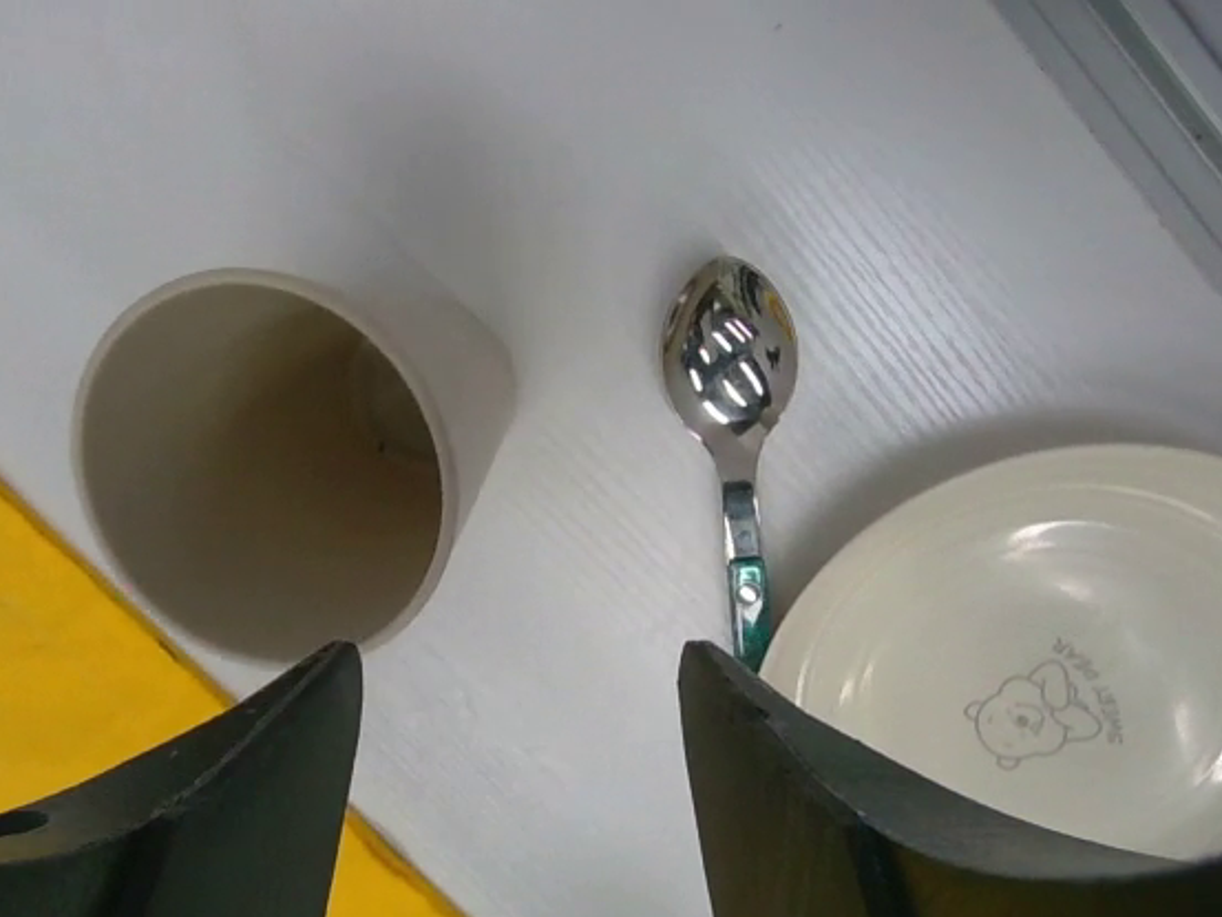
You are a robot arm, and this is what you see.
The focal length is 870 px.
- To get to the cup in this view, which way must the white plate at x=1028, y=635 slide, left or right?
[A] left
[B] right
- [A]
- Hey, can you tell me if the bear drawing is wider than 7.8 centimetres?
[A] No
[B] Yes
- [A]
- Across the image, toward the cup, which way does the bear drawing need to go? Left or right?
[A] left
[B] right
- [A]
- With the cup as the reference, is the white plate at x=1028, y=635 down or up on screen?
[A] down
[B] up
- [A]
